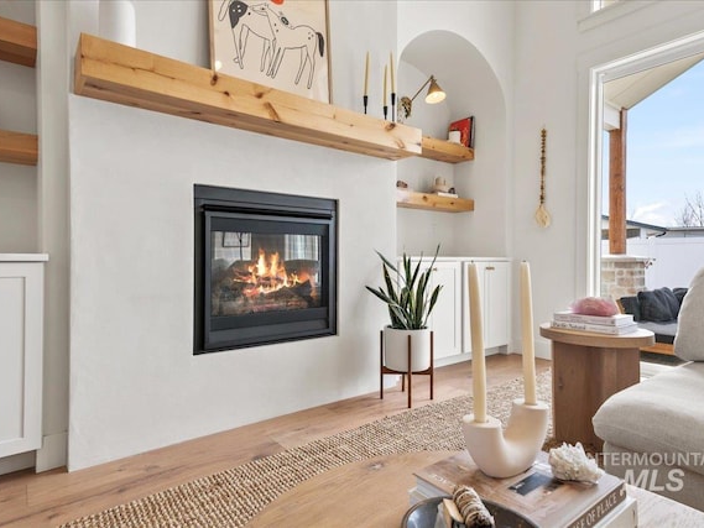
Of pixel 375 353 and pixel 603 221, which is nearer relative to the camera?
pixel 375 353

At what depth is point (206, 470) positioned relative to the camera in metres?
1.64

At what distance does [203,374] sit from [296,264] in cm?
78

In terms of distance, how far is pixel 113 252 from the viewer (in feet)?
5.62

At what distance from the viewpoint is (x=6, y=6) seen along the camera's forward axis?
175cm

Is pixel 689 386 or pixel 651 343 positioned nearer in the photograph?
pixel 689 386

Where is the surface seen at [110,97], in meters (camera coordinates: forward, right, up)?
(1.66, -0.99, 0.69)

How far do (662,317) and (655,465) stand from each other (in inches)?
90.1

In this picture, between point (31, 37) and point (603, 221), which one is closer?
point (31, 37)

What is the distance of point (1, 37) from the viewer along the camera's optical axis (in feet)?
5.20

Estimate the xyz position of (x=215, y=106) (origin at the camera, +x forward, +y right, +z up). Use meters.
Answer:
(1.79, -0.60, 0.69)

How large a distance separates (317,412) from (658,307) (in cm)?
258

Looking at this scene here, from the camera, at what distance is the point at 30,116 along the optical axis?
1835mm

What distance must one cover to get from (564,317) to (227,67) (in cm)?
201

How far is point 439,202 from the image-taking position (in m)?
3.64

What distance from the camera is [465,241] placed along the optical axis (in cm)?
408

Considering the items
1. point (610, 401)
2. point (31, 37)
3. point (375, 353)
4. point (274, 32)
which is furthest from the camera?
point (375, 353)

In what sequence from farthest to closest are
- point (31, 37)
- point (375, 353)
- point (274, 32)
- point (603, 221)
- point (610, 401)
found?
point (603, 221)
point (375, 353)
point (274, 32)
point (31, 37)
point (610, 401)

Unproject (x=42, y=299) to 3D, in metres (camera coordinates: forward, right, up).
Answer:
(1.61, -1.24, -0.14)

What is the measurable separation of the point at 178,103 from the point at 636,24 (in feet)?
10.8

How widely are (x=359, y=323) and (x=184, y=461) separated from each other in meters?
1.23

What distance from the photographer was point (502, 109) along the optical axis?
12.3 feet

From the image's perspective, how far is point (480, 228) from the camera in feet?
13.0
